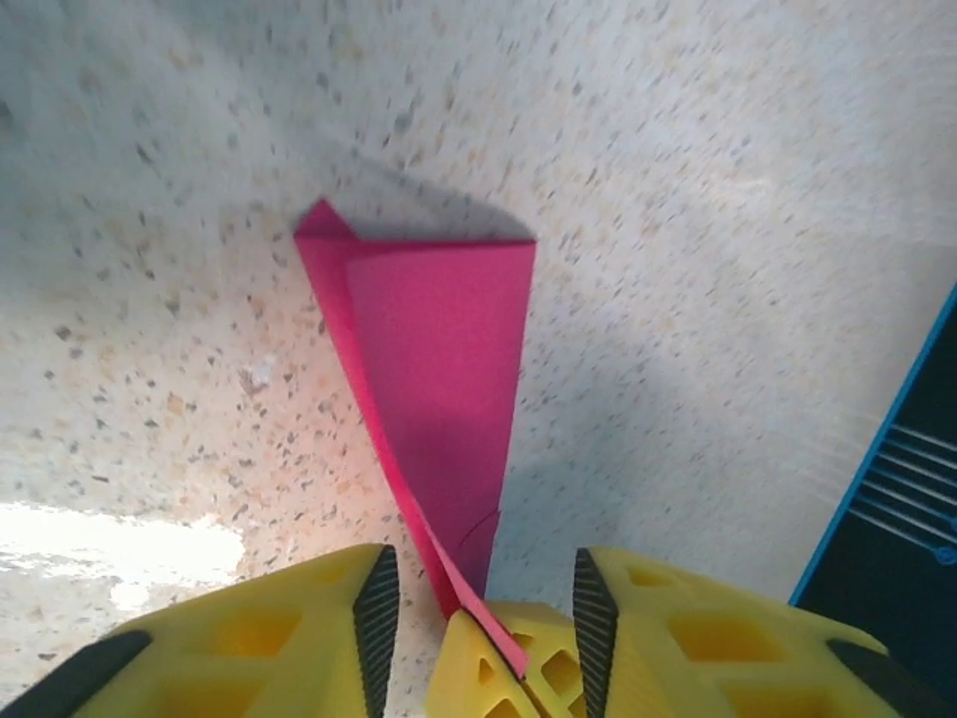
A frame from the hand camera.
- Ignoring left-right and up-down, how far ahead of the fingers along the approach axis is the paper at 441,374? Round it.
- 8cm
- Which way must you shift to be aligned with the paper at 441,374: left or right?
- Left
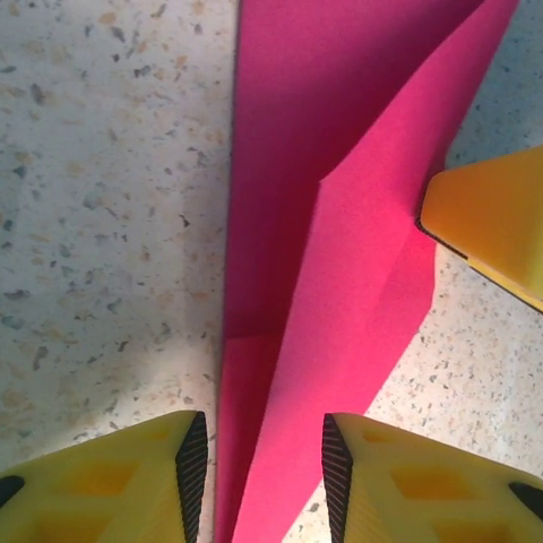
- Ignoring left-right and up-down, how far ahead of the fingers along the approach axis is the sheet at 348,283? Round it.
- 3cm
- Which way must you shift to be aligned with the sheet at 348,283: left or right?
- Right
